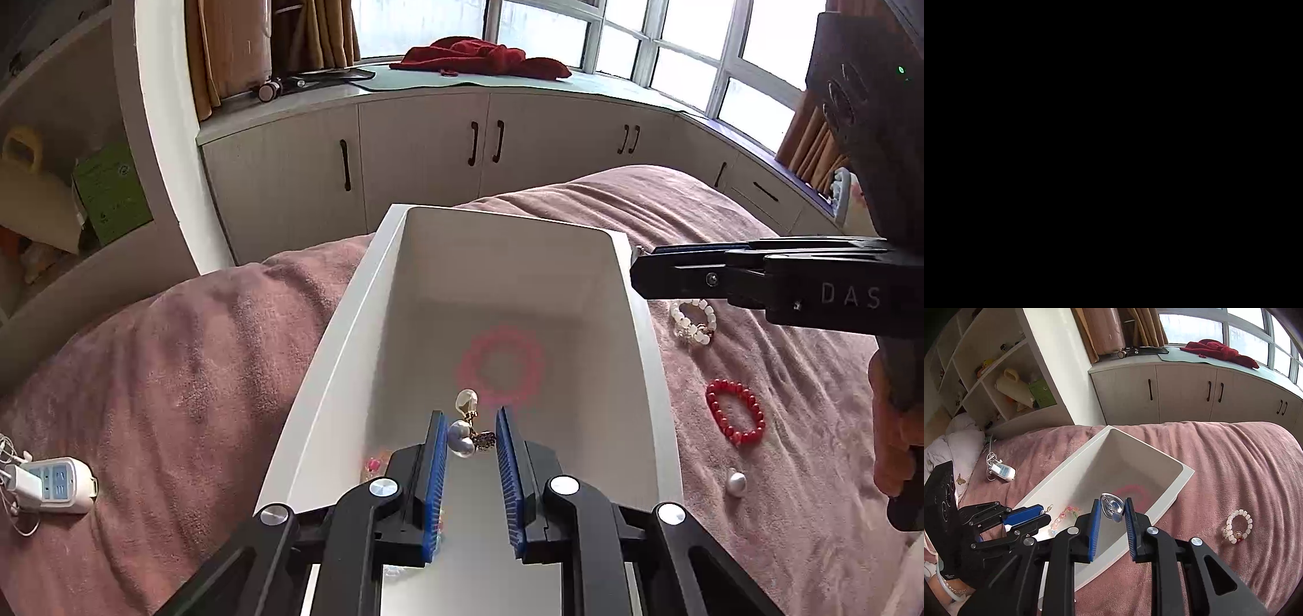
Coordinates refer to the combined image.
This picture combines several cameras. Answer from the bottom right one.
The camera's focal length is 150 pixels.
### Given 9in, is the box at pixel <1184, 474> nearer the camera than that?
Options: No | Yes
Yes

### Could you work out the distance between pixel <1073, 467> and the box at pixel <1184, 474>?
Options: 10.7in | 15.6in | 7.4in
7.4in

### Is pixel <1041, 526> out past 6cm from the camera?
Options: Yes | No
Yes

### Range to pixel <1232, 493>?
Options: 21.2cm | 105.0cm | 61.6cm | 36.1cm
21.2cm

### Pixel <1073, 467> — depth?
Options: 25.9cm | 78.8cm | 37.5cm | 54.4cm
25.9cm

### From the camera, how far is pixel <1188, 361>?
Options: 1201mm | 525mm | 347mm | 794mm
525mm

